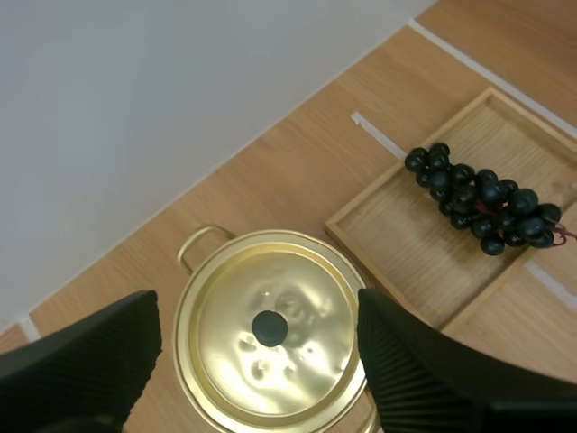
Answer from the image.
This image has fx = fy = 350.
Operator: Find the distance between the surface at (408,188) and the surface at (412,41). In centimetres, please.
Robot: It's about 22.8 centimetres.
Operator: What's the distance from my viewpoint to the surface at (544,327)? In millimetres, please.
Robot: Maybe 337 millimetres.
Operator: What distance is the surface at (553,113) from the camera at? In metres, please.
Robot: Around 0.417 metres.
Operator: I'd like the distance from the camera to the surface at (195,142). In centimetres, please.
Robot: About 37.9 centimetres.
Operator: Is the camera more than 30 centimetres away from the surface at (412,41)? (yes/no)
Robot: Yes
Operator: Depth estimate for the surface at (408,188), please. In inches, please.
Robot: Maybe 15.5 inches.
